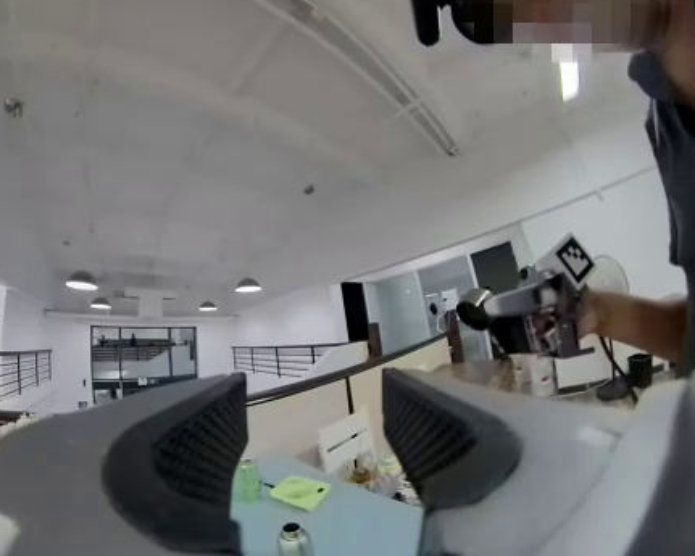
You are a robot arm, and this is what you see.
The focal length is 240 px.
Prompt: Check which of pixel (173, 271) and pixel (87, 182) is farther from the camera.
Response: Pixel (173, 271)

Prompt: How far away from the viewer does pixel (387, 131) sit?
Response: 3.02 m

Prompt: Given 3 m, is pixel (231, 358) nearer the camera than that?
Response: No

Prompt: From this vantage point, how far off is pixel (450, 124)?
Response: 2.76 m

Prompt: Am I right that pixel (312, 55) is closer to the camera than pixel (279, 179), or not?
Response: Yes

